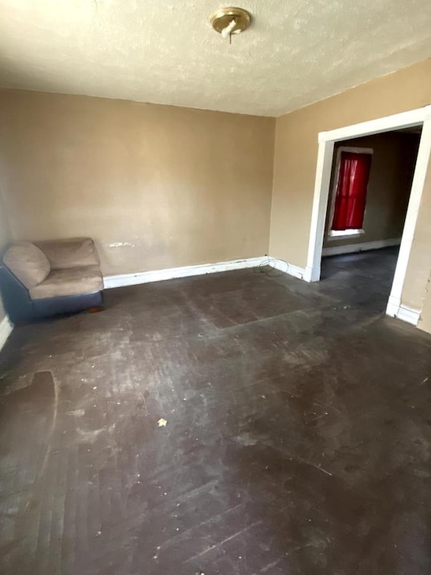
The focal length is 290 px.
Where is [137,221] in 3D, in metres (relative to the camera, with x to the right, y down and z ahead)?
(-1.05, -0.91, 3.95)

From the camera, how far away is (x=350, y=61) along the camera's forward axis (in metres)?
2.34

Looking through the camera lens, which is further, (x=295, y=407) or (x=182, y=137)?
(x=182, y=137)

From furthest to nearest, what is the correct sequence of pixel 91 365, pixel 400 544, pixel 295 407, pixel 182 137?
pixel 182 137 > pixel 91 365 > pixel 295 407 > pixel 400 544

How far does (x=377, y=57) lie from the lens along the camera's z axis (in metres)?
2.27

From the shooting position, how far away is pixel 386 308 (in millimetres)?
3217

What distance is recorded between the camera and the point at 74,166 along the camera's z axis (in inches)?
137

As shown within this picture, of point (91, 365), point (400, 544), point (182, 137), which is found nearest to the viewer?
point (400, 544)

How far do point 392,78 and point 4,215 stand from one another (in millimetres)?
4280

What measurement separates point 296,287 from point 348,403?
7.15ft

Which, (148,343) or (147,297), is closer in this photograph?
(148,343)

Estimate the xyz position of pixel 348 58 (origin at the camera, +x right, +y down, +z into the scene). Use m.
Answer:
(1.12, -1.92, 2.29)

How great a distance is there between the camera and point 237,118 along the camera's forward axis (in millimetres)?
4110

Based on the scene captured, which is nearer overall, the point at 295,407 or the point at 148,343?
the point at 295,407

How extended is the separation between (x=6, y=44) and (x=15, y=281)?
1.90 metres

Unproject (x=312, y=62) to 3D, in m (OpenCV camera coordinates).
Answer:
(0.83, -1.93, 2.36)

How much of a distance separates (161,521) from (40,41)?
3.09 metres

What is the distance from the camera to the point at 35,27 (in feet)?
6.21

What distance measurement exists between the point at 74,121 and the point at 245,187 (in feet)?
7.87

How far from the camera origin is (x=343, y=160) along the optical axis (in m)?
5.20

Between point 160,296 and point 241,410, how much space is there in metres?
2.10

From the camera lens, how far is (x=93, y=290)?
10.3ft

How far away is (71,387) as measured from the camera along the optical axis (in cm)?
217
